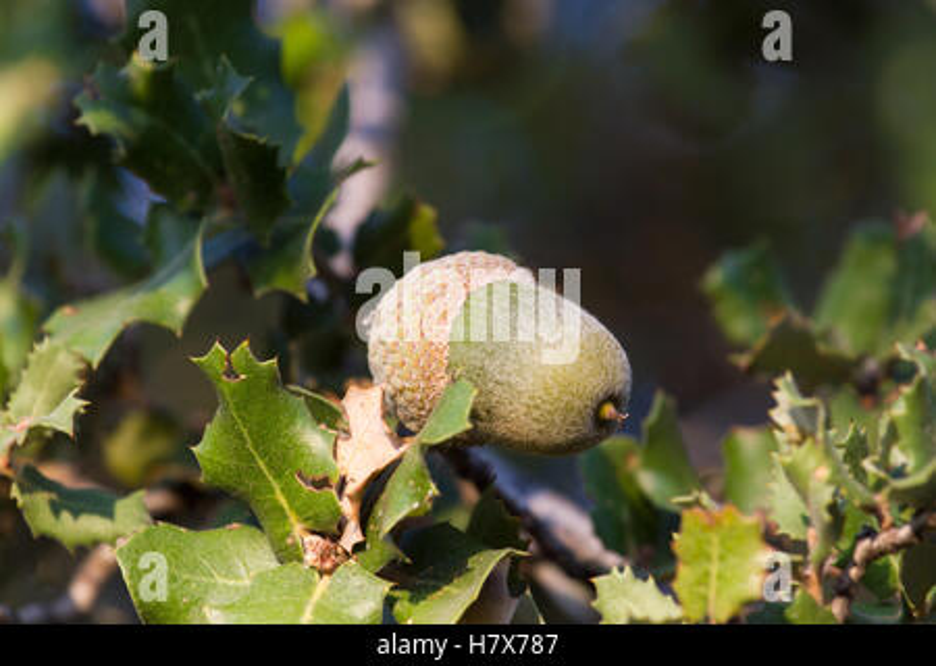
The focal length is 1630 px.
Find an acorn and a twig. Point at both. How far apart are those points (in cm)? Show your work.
Acorn: pixel (498, 354), depth ≈ 17.3 cm
Twig: pixel (537, 523), depth ≈ 21.8 cm
Gap across the image ≈ 2.4 cm
Depth gap = 21.8 − 17.3 = 4.5 cm
Straight-line distance = √(gap across the image² + depth gap²) = √(2.4² + 4.5²) = 5.1 cm
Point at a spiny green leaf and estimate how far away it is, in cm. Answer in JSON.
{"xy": [269, 450], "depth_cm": 17.5}
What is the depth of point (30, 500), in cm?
19.7
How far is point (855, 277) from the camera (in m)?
0.255
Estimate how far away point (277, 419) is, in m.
0.175
